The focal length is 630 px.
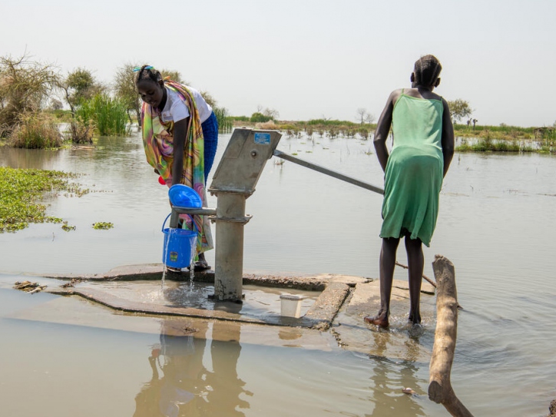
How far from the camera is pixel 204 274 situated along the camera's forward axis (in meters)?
4.59

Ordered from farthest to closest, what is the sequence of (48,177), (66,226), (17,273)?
(48,177) → (66,226) → (17,273)

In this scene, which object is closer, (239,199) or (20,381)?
(20,381)

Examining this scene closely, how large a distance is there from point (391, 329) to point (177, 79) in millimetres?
37304

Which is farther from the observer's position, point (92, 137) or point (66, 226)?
point (92, 137)

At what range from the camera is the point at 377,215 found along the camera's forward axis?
30.8ft

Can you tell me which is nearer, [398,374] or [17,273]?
[398,374]

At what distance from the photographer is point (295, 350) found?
11.2 ft

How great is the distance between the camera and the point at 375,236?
764 centimetres

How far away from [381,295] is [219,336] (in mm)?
995

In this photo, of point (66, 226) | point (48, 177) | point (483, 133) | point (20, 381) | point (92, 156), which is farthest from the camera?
point (483, 133)

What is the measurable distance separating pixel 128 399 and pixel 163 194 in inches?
290

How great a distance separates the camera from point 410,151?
3.53m

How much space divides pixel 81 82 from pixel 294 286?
3950 centimetres

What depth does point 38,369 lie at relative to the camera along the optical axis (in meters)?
2.99

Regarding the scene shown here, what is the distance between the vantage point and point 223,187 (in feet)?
13.1

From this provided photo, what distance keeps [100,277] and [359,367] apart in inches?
85.6

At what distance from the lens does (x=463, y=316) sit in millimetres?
4378

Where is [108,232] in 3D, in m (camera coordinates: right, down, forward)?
(-1.83, 0.26, 6.73)

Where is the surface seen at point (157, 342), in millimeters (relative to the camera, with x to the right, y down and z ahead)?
(-666, 740, 3436)

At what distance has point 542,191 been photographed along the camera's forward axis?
13.2 meters

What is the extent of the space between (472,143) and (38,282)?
102ft

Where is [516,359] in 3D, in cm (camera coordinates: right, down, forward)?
(135, 86, 365)
